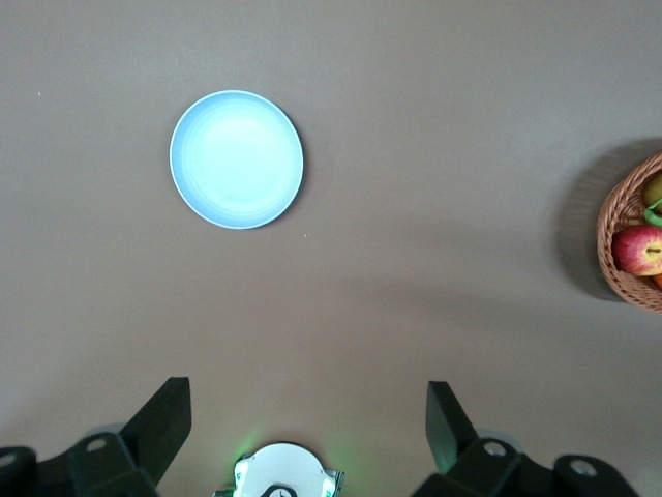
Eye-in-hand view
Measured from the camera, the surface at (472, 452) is 4.1 inches away.
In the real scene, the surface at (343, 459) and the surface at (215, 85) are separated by 26.4 inches, point to point.
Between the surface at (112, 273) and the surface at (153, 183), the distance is 6.8 inches.
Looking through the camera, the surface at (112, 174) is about 24.7 inches away.
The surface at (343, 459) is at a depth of 28.8 inches.
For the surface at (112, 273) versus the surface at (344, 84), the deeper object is the surface at (112, 273).
